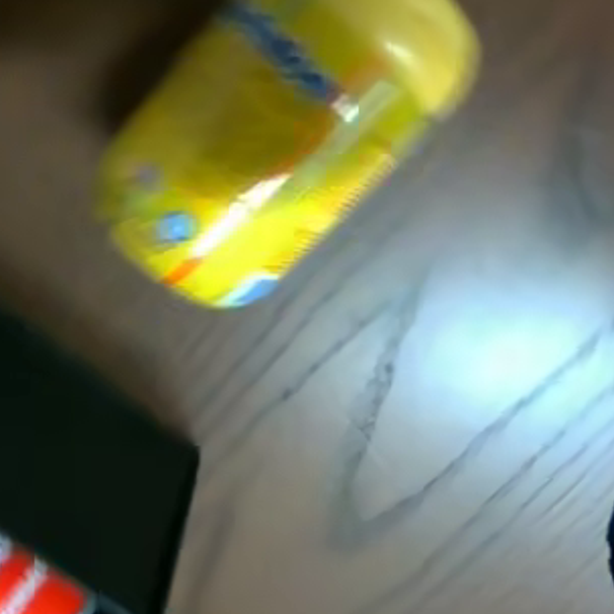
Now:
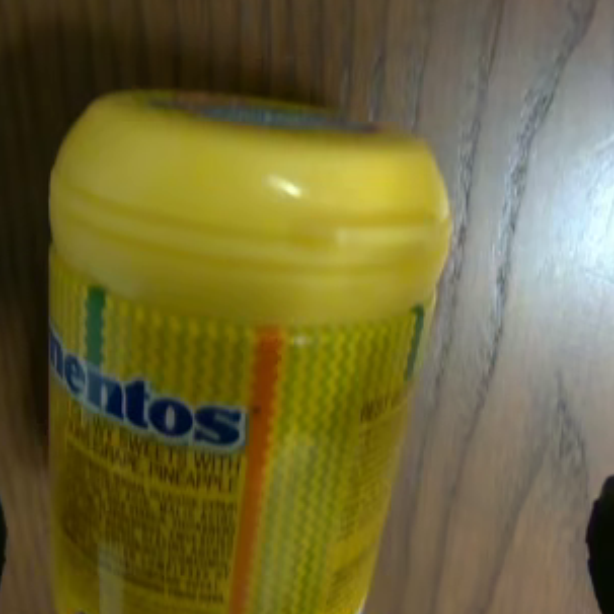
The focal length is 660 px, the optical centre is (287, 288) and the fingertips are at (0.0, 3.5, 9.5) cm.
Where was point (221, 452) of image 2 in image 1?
[309, 102]
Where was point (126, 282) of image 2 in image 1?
out of view
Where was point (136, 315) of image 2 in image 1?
[320, 8]
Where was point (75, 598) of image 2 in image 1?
[149, 154]
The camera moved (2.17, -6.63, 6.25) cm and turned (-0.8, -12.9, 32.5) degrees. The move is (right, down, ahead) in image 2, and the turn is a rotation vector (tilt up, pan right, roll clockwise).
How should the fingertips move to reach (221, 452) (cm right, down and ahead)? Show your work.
Same point in image 1: (309, 102)
Lens distortion: small
Without the rotation = (309, 102) rotated by (0.8, 12.9, -32.5) degrees = (344, 66)
Parallax in y = 66 - 452 = -386 px
Pixels from centre = 66 - 288 = -222 px
Depth = (focal length * move down - pixels from centre * move ahead) / parallax = (660 * (-6.63) - (-222) * 6.25) / (-386) = (-4375.8 - (-1387.5)) / (-386) = -2988.3 / (-386) = 7.7 cm
Right of the camera = (x - centre x) * depth / focal length = (221 - 287) * 7.7 / 660 = -0.8 cm
Down from the camera = (y - centre y) * depth / focal length = (452 - 288) * 7.7 / 660 = 1.9 cm
Offset = (right, down, depth) - fingertips = (-0.8, 1.9, 7.7) - (0.0, 3.5, 9.5) = (-0.8, -1.6, -1.8) cm
If I closed now, would that point be between the fingertips? no
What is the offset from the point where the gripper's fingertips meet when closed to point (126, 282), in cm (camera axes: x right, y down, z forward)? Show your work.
Same point in image 1: out of view, so can't triangulate
Estimated depth ~ 7.8 cm
Right of the camera = (x - centre x) * depth / focal length = (126 - 287) * 7.8 / 660 = -1.9 cm
Down from the camera = (y - centre y) * depth / focal length = (282 - 288) * 7.8 / 660 = -0.1 cm
Offset = (right, down, depth) - fingertips = (-1.9, -0.1, 7.8) - (0.0, 3.5, 9.5) = (-1.9, -3.6, -1.7) cm
If I closed now, would that point be between the fingertips? no
